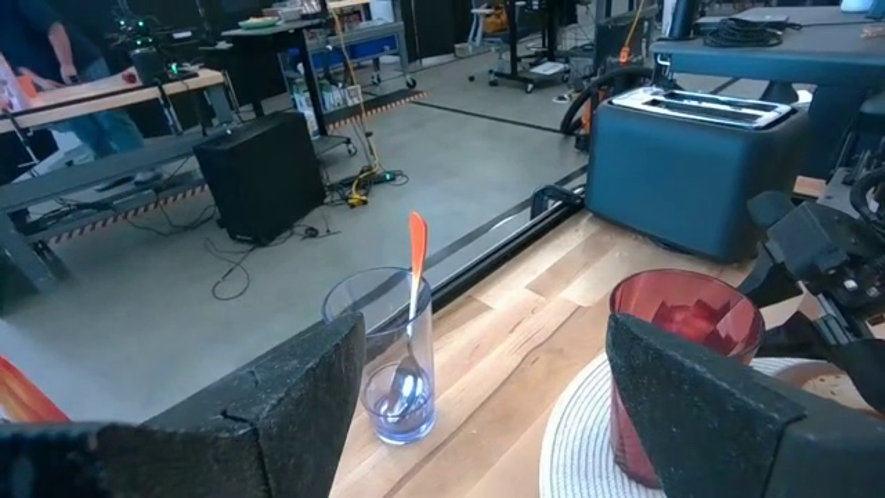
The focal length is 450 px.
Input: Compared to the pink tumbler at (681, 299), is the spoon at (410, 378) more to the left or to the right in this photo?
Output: left
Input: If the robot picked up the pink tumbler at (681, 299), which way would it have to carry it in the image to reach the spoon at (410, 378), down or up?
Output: down
